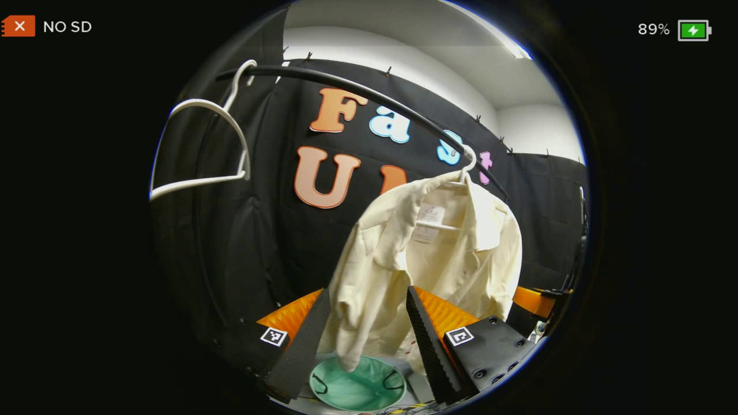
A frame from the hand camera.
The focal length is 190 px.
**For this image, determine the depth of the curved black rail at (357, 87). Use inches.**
7.0 inches

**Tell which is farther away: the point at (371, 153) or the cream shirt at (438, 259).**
The point at (371, 153)

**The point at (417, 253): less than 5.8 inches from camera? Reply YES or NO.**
NO

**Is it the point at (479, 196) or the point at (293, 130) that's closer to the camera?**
The point at (479, 196)

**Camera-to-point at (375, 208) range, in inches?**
13.5 inches

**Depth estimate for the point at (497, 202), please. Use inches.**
12.3 inches

